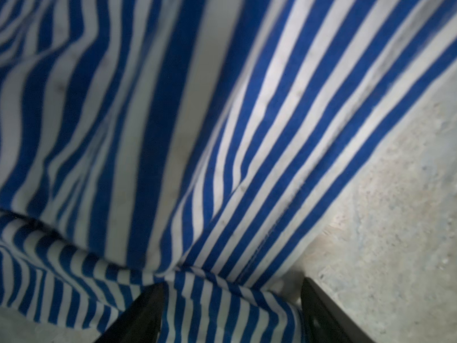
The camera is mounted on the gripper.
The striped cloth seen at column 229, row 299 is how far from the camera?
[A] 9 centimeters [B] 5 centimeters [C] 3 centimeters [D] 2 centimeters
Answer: [A] 9 centimeters
